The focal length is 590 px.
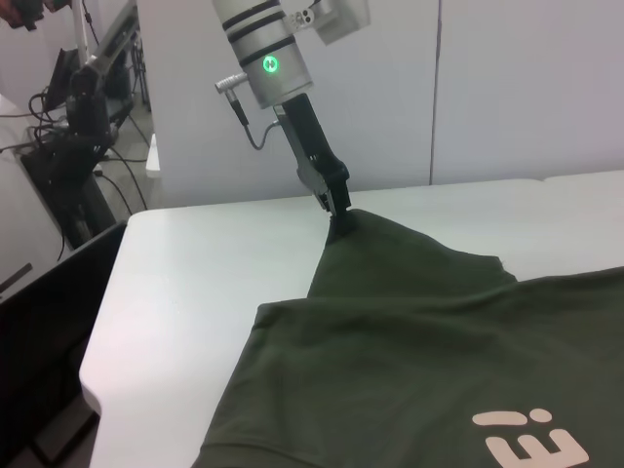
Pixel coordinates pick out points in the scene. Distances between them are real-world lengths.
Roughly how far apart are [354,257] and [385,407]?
241mm

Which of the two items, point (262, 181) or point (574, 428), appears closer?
point (574, 428)

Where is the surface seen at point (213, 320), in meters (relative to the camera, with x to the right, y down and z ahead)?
(-0.095, 0.076, 0.535)

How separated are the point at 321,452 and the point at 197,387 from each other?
0.12 metres

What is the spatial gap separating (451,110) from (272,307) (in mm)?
458

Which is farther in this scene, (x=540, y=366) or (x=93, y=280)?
(x=93, y=280)

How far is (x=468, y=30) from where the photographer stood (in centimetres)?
79.3

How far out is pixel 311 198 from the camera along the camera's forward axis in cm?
84.8

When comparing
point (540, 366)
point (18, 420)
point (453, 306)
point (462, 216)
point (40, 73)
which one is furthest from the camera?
point (40, 73)

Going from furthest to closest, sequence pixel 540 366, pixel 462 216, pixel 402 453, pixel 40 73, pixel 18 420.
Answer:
1. pixel 40 73
2. pixel 462 216
3. pixel 18 420
4. pixel 540 366
5. pixel 402 453

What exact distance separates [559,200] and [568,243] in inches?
6.00

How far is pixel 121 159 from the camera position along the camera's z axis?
1804 mm

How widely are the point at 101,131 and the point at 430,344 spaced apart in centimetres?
125.9

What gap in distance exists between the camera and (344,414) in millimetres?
403

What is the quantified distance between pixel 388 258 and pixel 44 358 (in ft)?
1.29

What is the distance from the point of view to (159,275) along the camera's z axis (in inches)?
24.65

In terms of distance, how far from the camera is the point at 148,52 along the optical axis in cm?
76.2

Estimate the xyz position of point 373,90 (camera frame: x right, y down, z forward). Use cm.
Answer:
(7.7, -20.2, 81.7)

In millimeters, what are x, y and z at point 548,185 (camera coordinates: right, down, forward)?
(333, -73, 859)

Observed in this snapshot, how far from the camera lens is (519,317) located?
0.51 m

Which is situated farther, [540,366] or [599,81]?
[599,81]

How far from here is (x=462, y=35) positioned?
79.5cm

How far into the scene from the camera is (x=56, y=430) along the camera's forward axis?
690 millimetres
